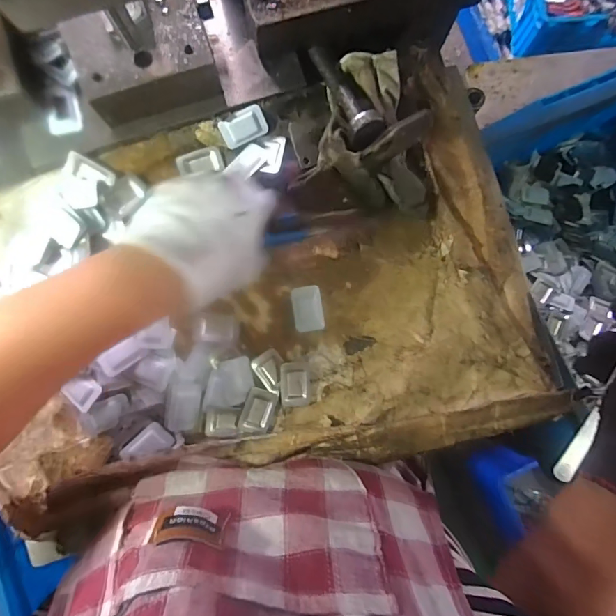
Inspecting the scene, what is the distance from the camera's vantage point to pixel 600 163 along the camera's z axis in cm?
60.1

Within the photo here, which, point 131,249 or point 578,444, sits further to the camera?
point 578,444

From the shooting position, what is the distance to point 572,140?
0.602 meters

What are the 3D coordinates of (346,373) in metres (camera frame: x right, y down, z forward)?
(0.035, 0.059, 0.375)

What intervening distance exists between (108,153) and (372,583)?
37.5cm

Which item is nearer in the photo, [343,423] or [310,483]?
[310,483]

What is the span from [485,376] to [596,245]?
377 millimetres

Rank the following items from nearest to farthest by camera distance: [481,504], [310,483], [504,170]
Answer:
[310,483] → [504,170] → [481,504]

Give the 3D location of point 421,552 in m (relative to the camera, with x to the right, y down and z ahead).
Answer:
(0.070, 0.152, 0.255)

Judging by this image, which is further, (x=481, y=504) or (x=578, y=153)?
(x=481, y=504)

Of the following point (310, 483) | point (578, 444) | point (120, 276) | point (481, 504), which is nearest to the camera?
point (120, 276)

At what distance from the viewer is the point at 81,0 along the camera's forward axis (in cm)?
22.6

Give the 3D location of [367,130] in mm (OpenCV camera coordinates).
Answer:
(49, -145, 335)

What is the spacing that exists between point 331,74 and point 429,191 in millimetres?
131

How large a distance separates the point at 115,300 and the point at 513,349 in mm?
316

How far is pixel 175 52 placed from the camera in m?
0.310

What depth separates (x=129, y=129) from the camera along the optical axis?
349 mm

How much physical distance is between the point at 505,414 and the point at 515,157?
38.5cm

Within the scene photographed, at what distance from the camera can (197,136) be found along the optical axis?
35.9 cm

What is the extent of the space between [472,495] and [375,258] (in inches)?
42.82

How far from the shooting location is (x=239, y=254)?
0.960 ft

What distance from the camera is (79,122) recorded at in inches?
13.64

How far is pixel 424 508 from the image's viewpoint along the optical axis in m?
0.294
